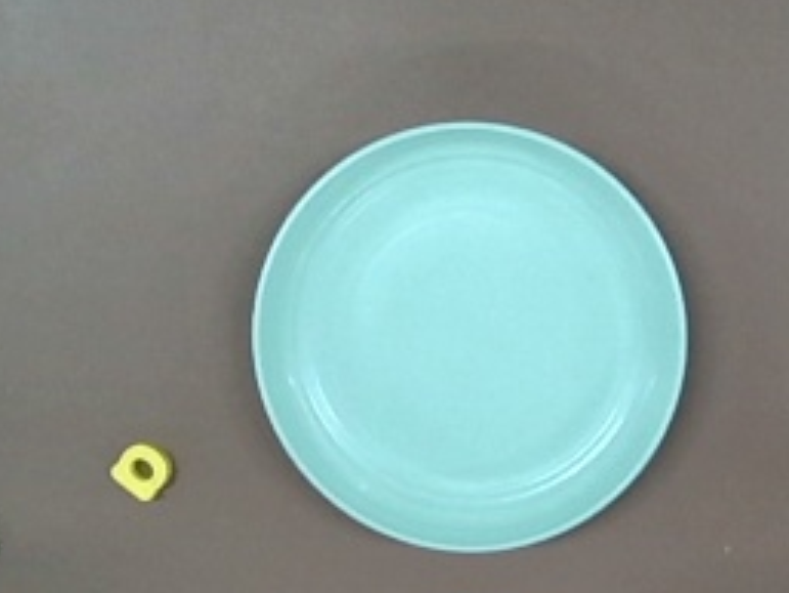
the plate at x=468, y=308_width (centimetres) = 19.8
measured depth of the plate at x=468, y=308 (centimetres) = 56.2
